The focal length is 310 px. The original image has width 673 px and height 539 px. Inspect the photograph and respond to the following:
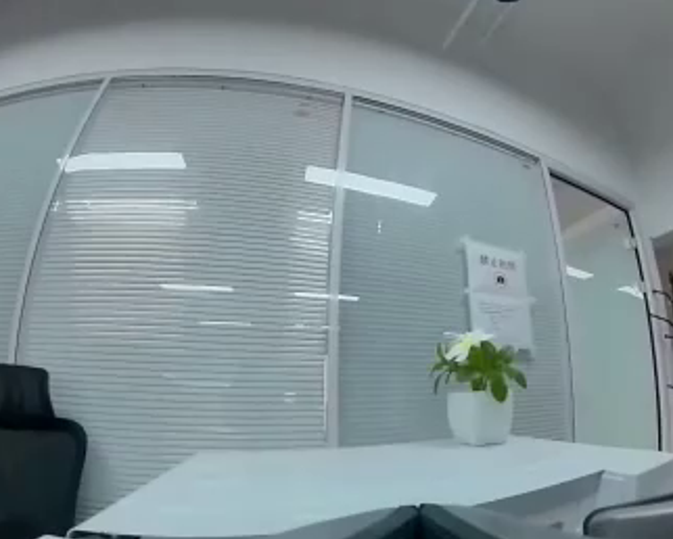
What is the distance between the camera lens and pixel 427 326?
3.557 ft

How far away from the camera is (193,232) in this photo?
42.74 inches

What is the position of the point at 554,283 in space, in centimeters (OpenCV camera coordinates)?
(103.0, 1.8, 128.4)

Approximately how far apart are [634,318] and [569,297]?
712 millimetres

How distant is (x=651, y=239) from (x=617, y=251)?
1.417ft

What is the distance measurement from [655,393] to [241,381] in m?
2.30

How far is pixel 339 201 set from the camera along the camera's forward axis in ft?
3.98

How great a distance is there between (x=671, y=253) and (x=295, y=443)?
9.264ft

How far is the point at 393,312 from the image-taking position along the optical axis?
1.08 meters

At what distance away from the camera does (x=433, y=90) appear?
1.60 metres

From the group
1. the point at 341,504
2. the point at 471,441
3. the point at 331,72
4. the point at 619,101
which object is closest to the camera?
the point at 341,504

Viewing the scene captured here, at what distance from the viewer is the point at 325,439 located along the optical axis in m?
0.89

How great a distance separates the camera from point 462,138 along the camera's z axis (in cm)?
149.5

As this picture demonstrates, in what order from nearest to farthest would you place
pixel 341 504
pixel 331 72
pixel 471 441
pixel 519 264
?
pixel 341 504
pixel 471 441
pixel 519 264
pixel 331 72

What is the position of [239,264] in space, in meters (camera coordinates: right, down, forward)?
(-0.316, -0.022, 1.065)

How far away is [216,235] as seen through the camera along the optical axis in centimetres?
109.4

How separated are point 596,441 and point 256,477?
1.69 metres

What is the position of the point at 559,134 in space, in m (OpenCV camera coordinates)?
(1.377, -0.982, 1.753)

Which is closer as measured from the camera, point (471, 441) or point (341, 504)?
point (341, 504)

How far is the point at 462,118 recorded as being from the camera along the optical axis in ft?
5.12

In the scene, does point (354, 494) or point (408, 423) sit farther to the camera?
point (408, 423)

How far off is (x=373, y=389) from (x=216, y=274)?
627mm
